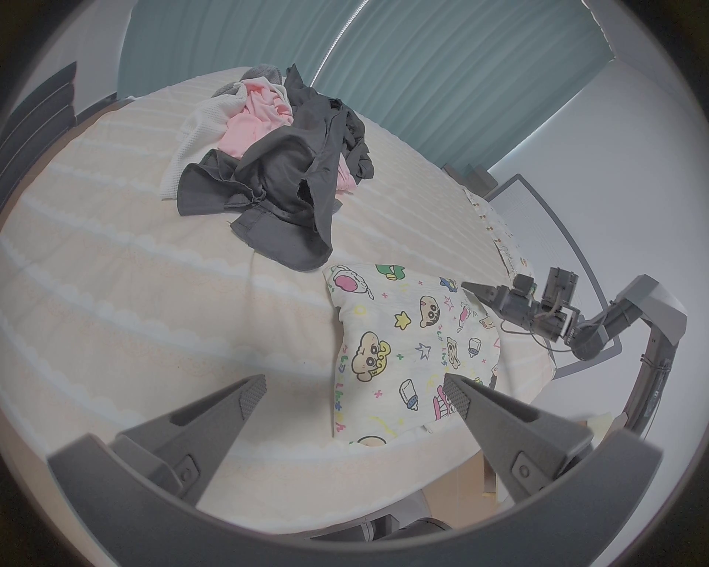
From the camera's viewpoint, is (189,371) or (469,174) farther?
(469,174)

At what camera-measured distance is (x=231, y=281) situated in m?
0.17

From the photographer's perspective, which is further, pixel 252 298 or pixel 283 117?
pixel 283 117

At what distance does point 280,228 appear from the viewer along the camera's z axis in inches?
8.85

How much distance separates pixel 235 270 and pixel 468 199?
139.0 cm

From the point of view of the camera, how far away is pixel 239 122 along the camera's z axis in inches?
7.53

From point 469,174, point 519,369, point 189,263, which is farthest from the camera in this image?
point 469,174

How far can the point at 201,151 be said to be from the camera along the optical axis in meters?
0.17

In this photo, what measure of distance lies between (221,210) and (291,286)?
13.0cm

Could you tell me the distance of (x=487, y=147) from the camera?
4.210 ft

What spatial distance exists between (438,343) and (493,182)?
6.194 ft

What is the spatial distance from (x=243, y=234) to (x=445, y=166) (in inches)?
77.00

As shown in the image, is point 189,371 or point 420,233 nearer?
point 189,371

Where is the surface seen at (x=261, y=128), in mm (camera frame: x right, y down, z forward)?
(-131, -222, 210)

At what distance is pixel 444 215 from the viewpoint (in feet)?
2.06

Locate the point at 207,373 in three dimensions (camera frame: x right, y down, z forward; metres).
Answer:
(-0.119, 0.074, 0.124)

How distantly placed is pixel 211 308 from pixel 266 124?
263 mm

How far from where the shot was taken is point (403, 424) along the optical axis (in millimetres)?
158

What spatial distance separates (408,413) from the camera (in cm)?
16.5

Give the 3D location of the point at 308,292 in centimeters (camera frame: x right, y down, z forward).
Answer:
(-5.2, 1.0, 21.7)

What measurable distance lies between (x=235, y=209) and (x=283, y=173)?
0.245 feet

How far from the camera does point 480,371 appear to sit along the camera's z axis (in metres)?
0.27

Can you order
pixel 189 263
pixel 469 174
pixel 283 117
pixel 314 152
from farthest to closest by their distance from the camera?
pixel 469 174, pixel 283 117, pixel 314 152, pixel 189 263
